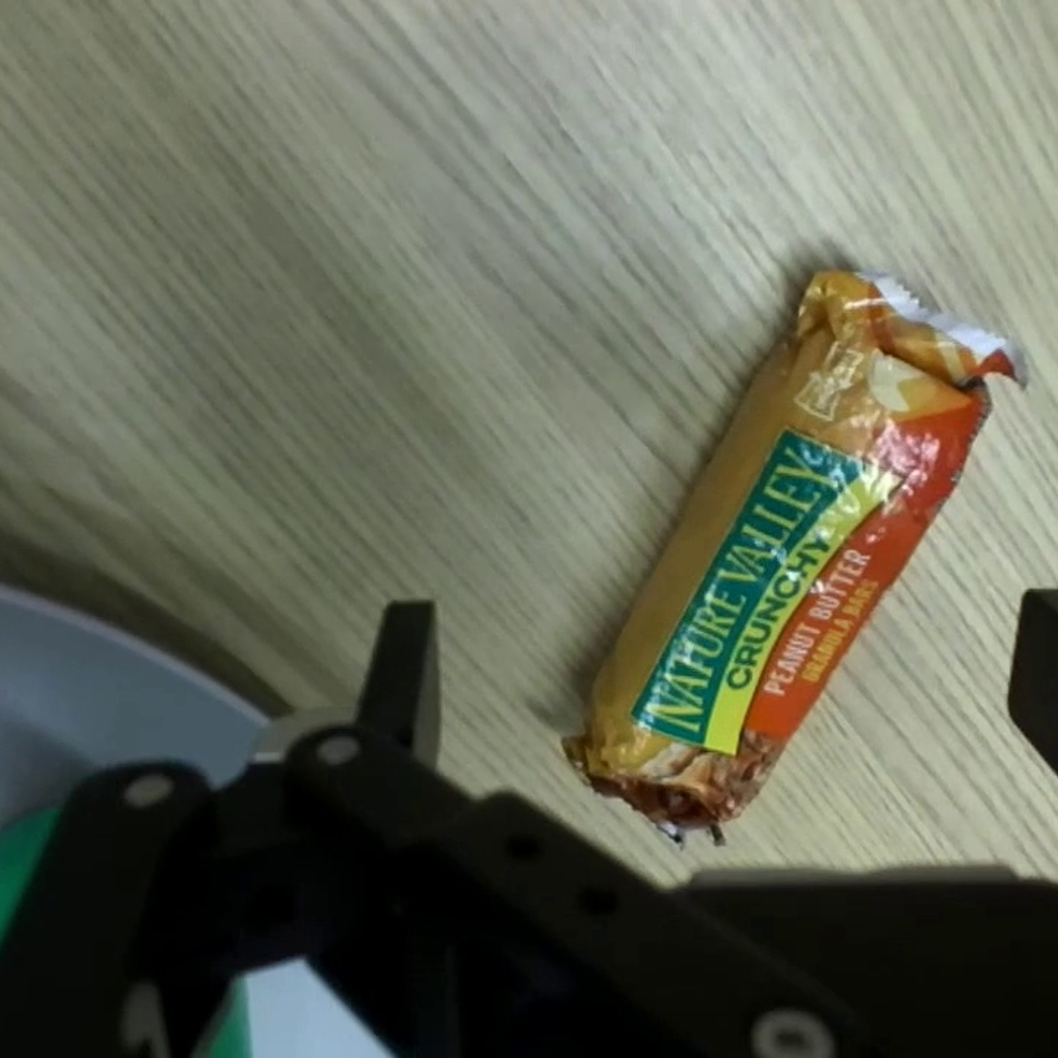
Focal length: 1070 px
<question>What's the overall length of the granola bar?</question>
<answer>Approx. 11.5 cm</answer>
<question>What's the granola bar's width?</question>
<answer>Approx. 4.4 cm</answer>
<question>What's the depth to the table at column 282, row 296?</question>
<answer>Approx. 19.5 cm</answer>
